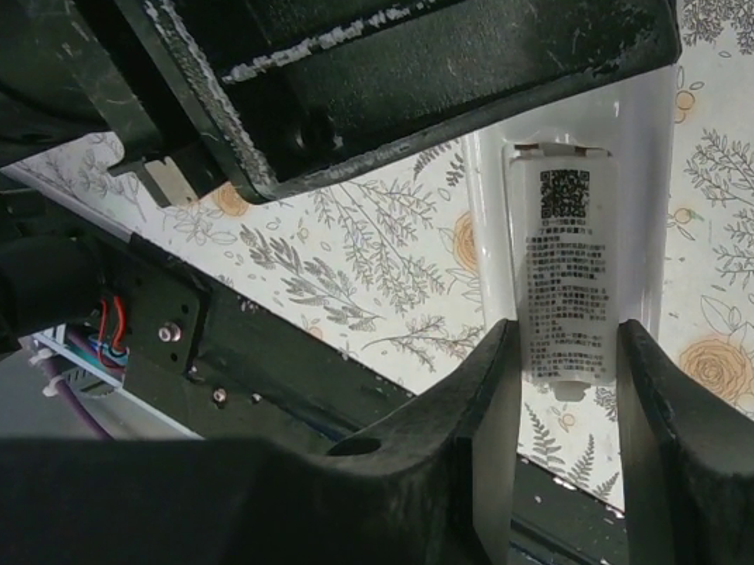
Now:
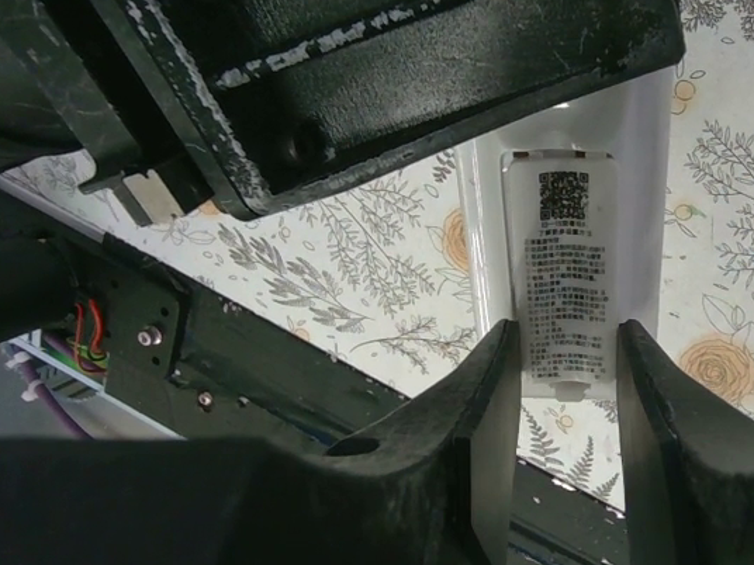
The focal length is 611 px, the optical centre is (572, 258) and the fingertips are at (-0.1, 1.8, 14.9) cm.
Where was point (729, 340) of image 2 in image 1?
[726, 340]
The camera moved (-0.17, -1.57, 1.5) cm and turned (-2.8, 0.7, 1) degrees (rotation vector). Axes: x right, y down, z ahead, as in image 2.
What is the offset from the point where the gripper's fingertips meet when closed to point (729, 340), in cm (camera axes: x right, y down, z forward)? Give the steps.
In image 1: (726, 340)
Lens distortion: small
With the camera's turn undone = (726, 340) rotated by (2.8, -0.7, -1) degrees = (718, 307)
Parallax in y = 307 - 340 = -33 px
Pixels from centre = 307 - 258 = 49 px
Depth = (focal length * move down - pixels from centre * move ahead) / parallax = (611 * (-1.57) - 49 * 1.5) / (-33) = (-959.27 - 73.5) / (-33) = -1032.77 / (-33) = 31.3 cm
Right of the camera = (x - centre x) * depth / focal length = (729 - 572) * 31.3 / 611 = 8.0 cm
Down from the camera = (y - centre y) * depth / focal length = (340 - 258) * 31.3 / 611 = 4.2 cm
Offset = (right, down, depth) - fingertips = (8.0, 4.2, 31.3) - (-0.1, 1.8, 14.9) = (8.1, 2.4, 16.4) cm
Is that point where the fingertips would close? no
